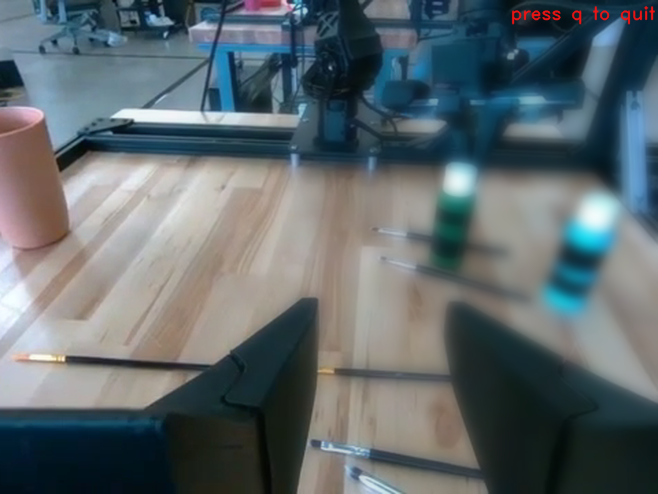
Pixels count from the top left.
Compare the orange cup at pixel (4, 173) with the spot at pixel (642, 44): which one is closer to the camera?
The orange cup at pixel (4, 173)
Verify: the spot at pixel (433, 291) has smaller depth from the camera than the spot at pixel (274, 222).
Yes
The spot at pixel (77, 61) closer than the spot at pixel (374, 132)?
No
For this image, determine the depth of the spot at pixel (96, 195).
55.1 cm
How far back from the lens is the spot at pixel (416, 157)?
61.4 cm
